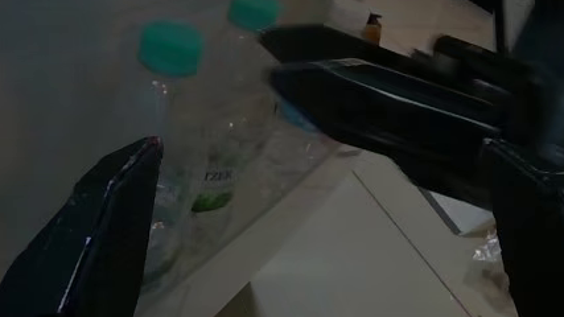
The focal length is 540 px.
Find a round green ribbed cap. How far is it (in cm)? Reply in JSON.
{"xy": [171, 45], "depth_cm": 23.0}
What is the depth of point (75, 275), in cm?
6.9
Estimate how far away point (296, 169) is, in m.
0.41
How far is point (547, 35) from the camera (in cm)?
18.4
